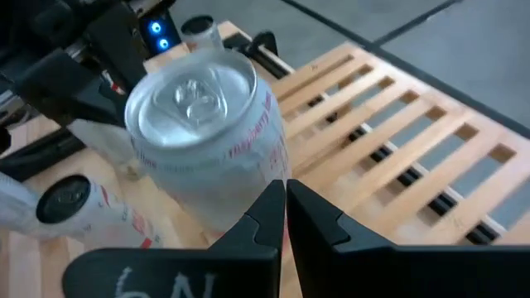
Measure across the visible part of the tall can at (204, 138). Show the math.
True size ≈ 6.0 cm
Edges: (153, 178), (270, 89)
Apparent size = √((270 - 153)² + (178 - 89)²) = 147 px
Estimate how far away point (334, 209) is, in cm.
7.7
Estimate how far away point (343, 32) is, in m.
2.007
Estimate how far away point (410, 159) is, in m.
0.204
